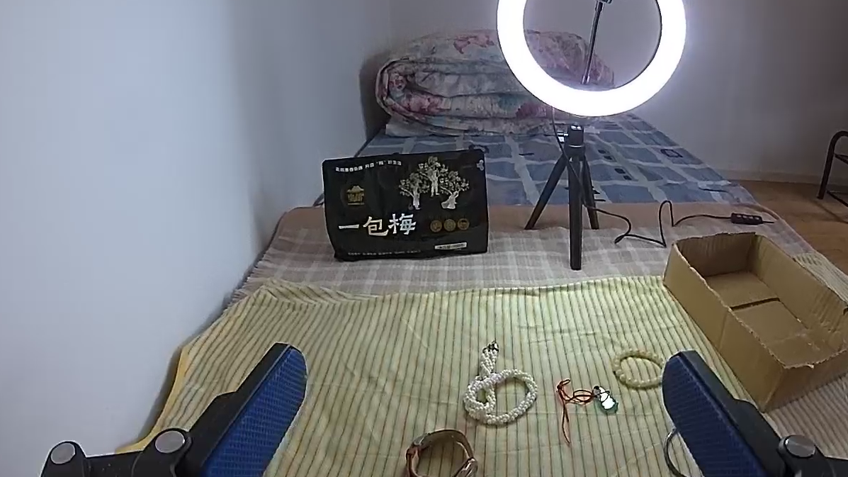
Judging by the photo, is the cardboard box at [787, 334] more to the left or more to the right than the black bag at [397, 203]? right
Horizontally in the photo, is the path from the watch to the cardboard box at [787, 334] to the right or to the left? right
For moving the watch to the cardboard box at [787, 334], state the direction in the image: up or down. up
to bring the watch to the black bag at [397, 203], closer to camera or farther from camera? farther
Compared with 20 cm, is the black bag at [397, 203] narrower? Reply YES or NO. YES.
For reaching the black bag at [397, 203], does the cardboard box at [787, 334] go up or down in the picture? up
